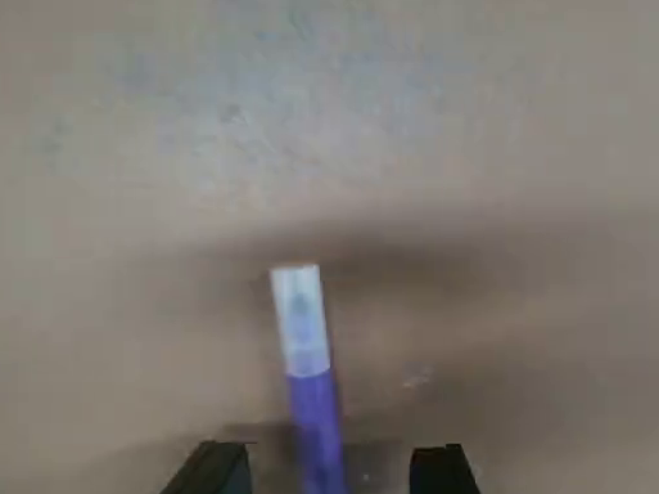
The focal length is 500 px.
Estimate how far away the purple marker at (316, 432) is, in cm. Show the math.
Actual span ≈ 1.5 cm
Opposite edges: (297, 435), (339, 429)
Span in pixels = √((339 − 297)² + (435 − 429)²) = 42 px
Depth = focal length × actual span / span in pixels = 500 × 1.5 / 42 = 17.9 cm
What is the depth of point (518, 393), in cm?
17.9
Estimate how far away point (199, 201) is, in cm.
16.2
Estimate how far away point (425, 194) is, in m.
0.164
